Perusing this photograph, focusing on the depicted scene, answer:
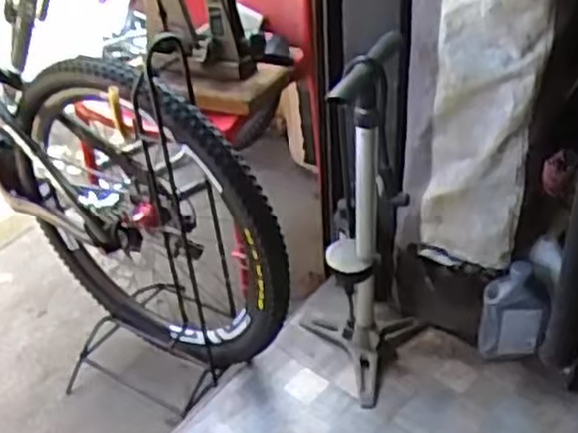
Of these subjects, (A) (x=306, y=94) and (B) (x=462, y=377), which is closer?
(B) (x=462, y=377)

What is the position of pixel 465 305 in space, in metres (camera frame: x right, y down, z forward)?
(0.340, 0.172, 1.494)

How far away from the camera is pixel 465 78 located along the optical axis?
1.244 meters

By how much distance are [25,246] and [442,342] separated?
45.79 inches

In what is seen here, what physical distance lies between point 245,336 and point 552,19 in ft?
2.521

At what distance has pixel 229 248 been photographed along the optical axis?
137.2 centimetres

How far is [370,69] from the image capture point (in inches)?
45.84

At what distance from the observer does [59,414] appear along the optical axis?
1600 millimetres

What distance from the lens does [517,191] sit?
1308 millimetres

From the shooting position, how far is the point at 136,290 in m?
1.800

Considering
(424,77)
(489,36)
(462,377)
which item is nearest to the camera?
(489,36)

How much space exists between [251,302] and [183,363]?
314mm

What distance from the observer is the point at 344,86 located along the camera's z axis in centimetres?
112.9

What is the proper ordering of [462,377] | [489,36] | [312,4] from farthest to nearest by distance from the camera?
[312,4] → [462,377] → [489,36]

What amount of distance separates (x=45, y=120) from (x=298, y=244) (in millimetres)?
667

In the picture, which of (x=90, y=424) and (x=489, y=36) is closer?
(x=489, y=36)

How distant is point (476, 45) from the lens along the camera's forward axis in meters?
1.211

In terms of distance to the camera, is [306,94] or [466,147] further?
[306,94]

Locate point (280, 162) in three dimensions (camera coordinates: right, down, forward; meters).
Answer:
(-0.026, -0.159, 2.274)

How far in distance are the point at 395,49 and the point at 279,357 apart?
658 millimetres

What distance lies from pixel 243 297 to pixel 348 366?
0.867ft

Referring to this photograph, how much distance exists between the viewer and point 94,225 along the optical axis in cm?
142.4

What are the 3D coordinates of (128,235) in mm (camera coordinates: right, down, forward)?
(-298, 36, 1447)
